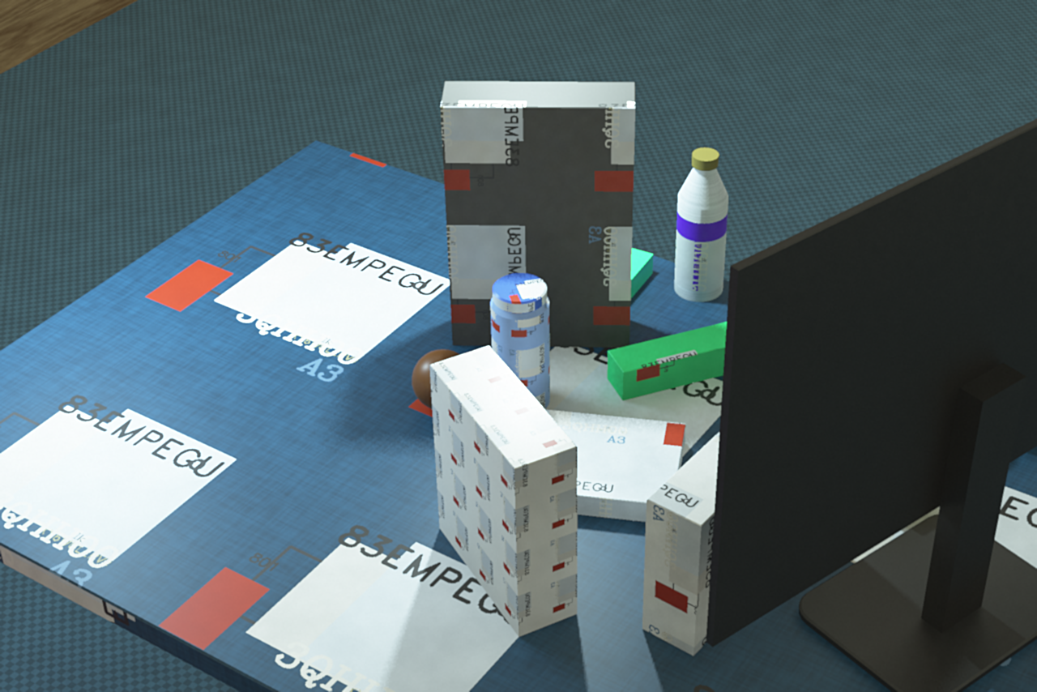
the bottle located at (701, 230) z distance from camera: 2.0 metres
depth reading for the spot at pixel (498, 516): 1.6 metres
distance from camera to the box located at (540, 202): 1.9 metres
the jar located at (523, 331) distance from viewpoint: 1.8 metres
